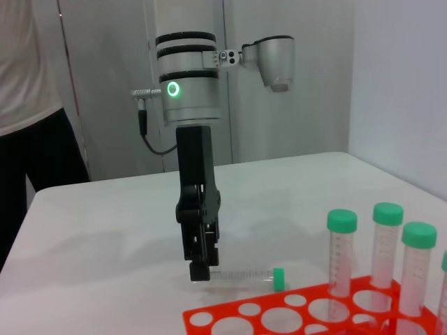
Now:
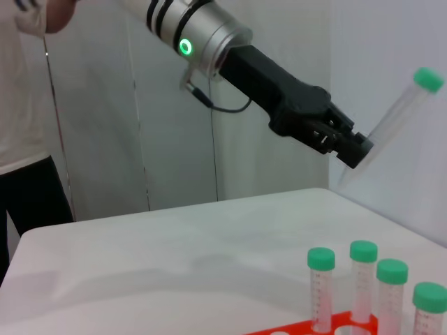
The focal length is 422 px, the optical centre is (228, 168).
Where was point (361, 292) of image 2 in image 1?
[383, 256]
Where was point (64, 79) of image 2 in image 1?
[78, 39]
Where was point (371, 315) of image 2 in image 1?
[392, 281]
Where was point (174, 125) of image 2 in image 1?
hidden
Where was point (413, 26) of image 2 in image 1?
out of view
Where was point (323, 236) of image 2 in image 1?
[342, 200]
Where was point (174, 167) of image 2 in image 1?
hidden
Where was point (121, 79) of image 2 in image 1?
[136, 39]
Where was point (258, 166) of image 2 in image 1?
[274, 129]
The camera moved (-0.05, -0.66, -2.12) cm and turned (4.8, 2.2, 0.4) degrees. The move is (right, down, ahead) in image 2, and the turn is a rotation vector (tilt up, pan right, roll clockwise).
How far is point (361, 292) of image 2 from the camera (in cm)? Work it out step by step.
In image 1: (383, 256)
Lens distortion: small
Corrected for the turn = (383, 256) rotated by (-4.8, -2.2, -0.4) degrees = (369, 291)
Shift in x = 369 - 361 = 8 px, too small to triangulate
Depth by eye ≈ 35.0 cm
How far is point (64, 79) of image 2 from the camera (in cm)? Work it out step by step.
In image 1: (78, 39)
Lens distortion: small
Corrected for the turn = (78, 39) rotated by (-4.8, -2.2, -0.4) degrees = (62, 76)
Shift in y = 76 - 79 = -3 px, too small to triangulate
Depth by eye ≈ 183.4 cm
